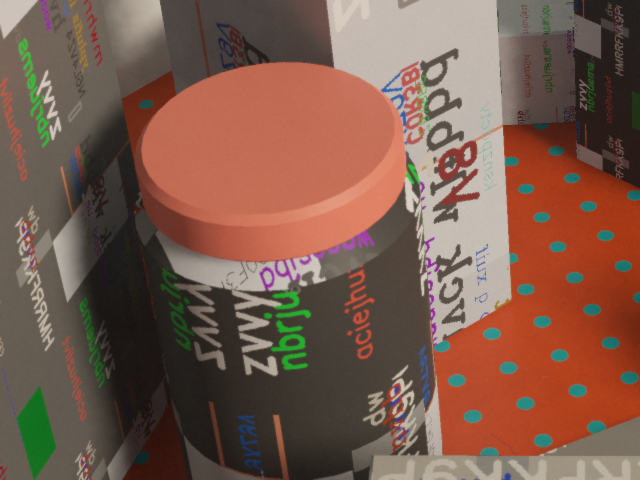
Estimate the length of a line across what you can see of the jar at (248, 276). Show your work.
Physical span ≈ 7.3 cm
Opposite edges: (148, 285), (426, 262)
Span in pixels = √((426 - 148)² + (285 - 262)²) = 279 px
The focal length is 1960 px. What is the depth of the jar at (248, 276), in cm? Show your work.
Distance from the camera = focal length · physical span / span in pixels = 1960 · 7.3 / 279 = 51.3 cm
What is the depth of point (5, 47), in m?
0.47
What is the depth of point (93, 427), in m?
0.55
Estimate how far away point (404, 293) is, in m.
0.51
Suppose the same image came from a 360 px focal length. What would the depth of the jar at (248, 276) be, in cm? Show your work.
Distance from the camera = focal length · physical span / span in pixels = 360 · 7.3 / 279 = 9.4 cm
